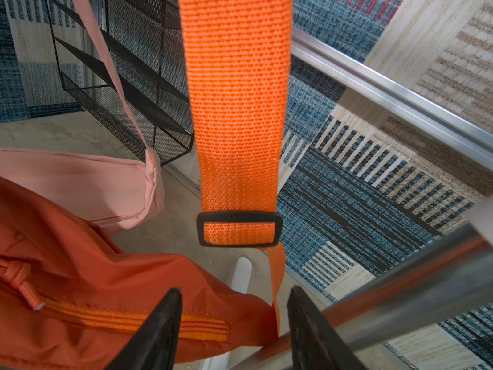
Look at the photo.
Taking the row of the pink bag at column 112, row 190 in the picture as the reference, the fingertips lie below it.
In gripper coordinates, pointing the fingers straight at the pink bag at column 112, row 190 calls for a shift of 0.170 m to the left and 0.047 m down.
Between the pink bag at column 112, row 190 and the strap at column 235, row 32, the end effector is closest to the strap.
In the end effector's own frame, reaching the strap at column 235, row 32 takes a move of 0.001 m to the left, 0.099 m up and 0.023 m forward.
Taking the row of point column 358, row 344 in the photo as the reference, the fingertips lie above it.
